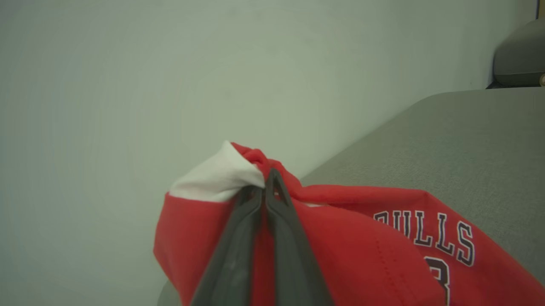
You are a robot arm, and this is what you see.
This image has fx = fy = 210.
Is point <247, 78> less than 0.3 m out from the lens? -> no
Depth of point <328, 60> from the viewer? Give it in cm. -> 47.9 cm
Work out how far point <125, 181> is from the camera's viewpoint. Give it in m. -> 0.363 m
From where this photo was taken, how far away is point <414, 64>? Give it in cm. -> 62.3 cm
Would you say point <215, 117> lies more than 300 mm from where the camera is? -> yes
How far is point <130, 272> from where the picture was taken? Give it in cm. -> 41.4 cm
